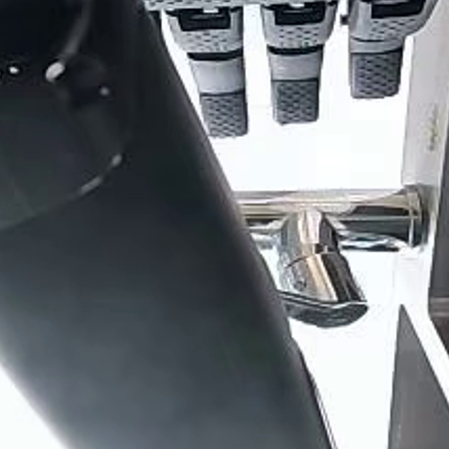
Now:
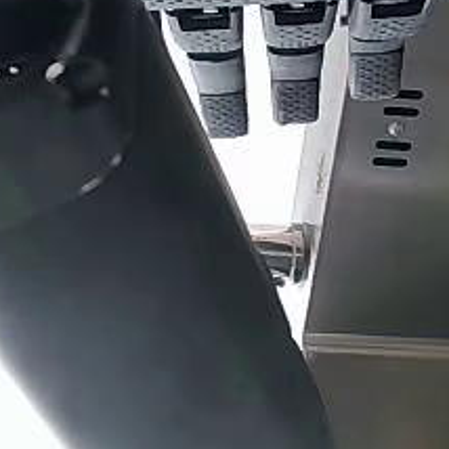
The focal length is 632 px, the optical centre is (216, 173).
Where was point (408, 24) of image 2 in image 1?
on the gripper
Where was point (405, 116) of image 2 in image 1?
out of view
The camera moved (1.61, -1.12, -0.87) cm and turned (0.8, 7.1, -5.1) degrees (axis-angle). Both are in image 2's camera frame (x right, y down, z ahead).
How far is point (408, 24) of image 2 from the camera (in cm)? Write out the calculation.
In image 1: it moves with the camera, so can't triangulate
Estimated depth ~ 15.4 cm
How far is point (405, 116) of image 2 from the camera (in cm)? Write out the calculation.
In image 1: out of view, so can't triangulate
Estimated depth ~ 37.5 cm
